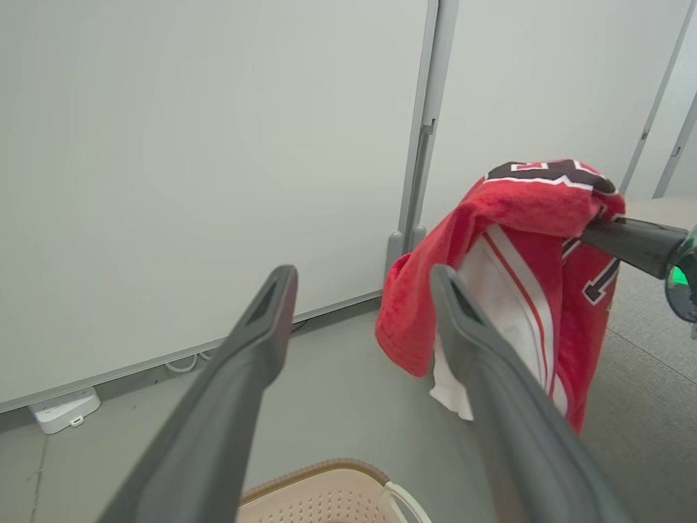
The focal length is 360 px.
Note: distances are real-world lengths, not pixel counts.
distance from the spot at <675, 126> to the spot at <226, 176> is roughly 153.5 centimeters
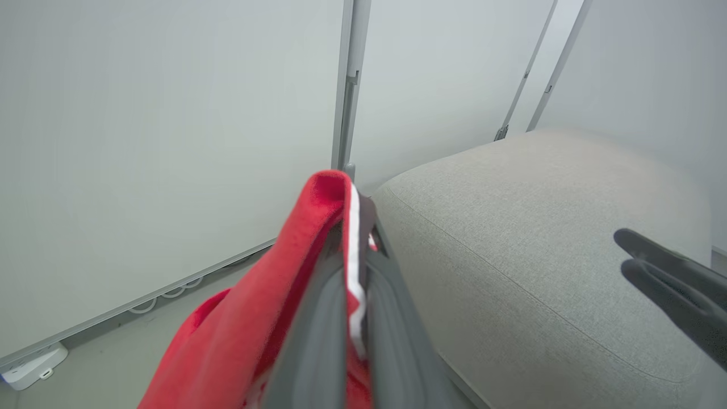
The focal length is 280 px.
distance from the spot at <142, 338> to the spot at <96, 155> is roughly 41.1 centimeters
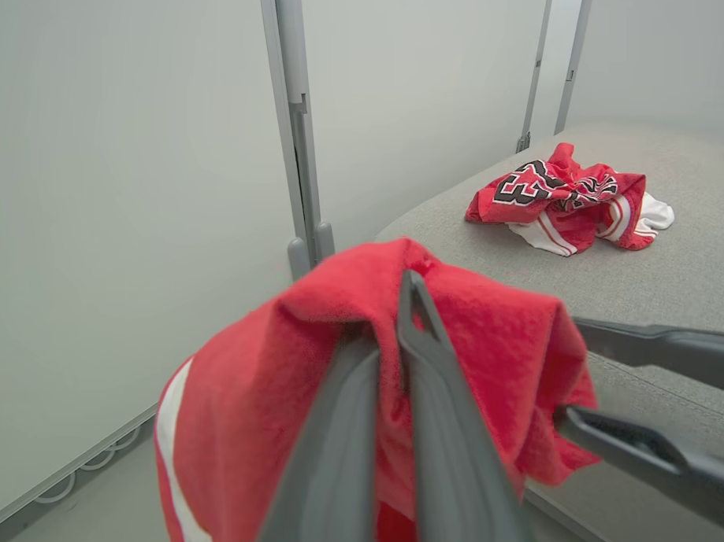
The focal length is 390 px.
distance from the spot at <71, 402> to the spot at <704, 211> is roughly 96.0 centimeters
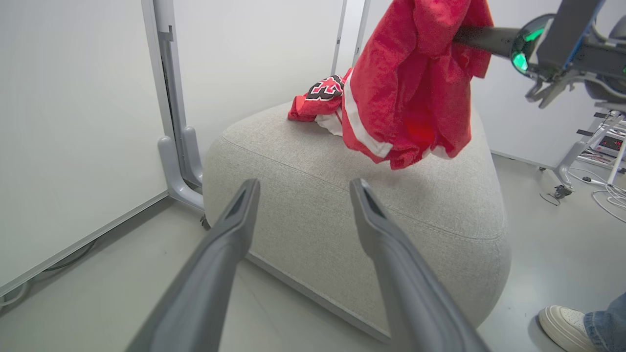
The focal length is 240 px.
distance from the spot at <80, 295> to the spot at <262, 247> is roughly 41.9 centimeters
